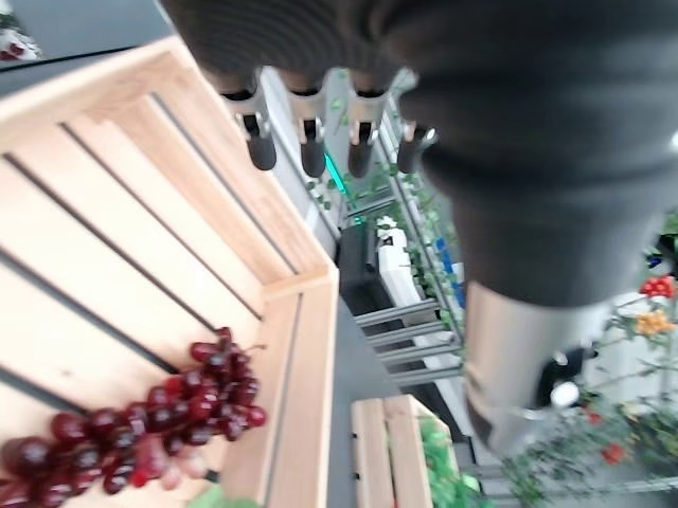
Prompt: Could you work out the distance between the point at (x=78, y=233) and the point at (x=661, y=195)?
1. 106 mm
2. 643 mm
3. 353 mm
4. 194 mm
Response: 3

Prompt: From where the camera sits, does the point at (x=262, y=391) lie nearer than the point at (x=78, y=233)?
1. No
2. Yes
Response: 1

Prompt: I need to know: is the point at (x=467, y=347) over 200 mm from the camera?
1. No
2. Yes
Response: 1

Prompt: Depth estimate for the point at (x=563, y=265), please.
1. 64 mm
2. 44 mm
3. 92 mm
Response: 1

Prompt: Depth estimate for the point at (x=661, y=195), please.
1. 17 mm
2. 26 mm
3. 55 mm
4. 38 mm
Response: 3

